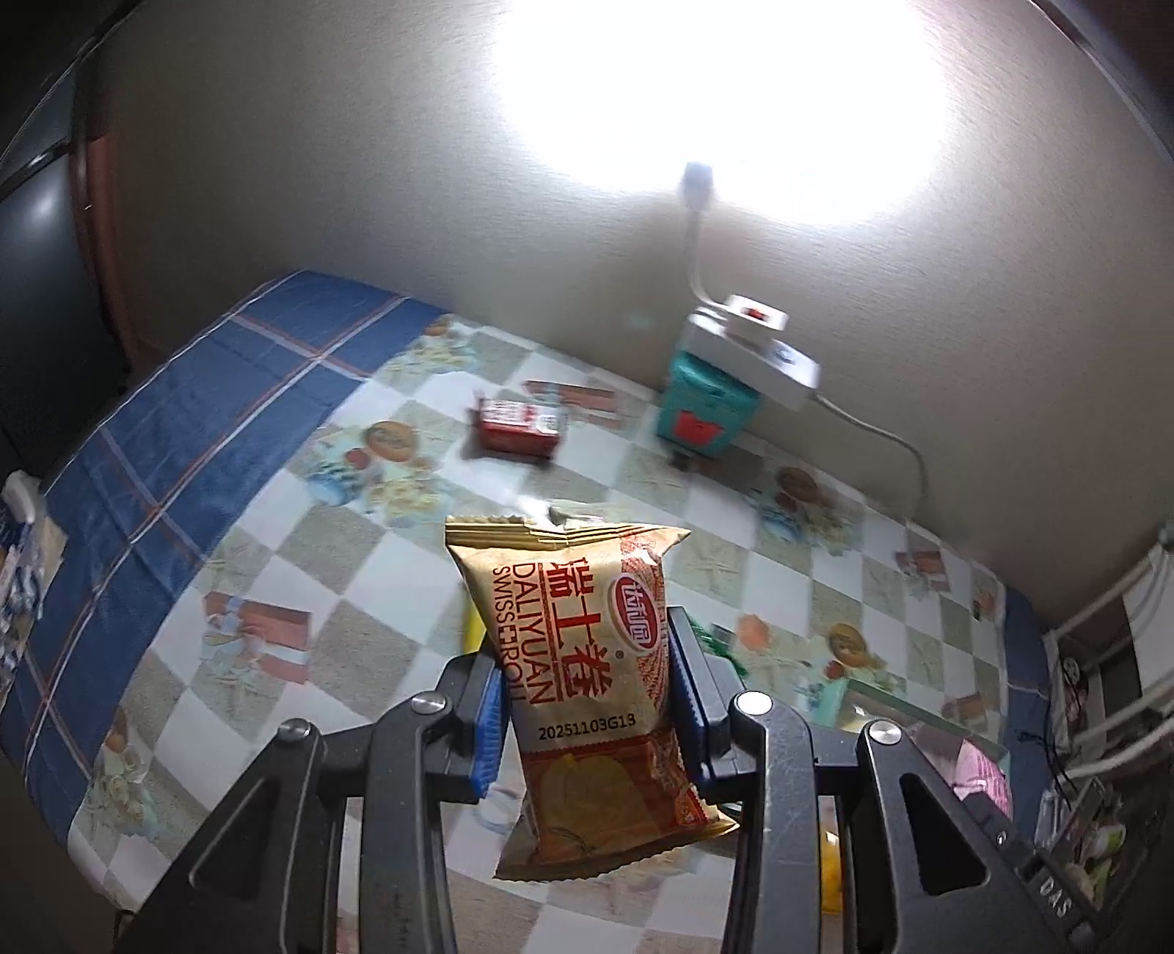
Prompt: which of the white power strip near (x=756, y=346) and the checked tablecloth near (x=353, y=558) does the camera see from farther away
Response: white power strip

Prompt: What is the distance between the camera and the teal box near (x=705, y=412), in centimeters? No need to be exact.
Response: 37

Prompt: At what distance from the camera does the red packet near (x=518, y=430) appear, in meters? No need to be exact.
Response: 0.35

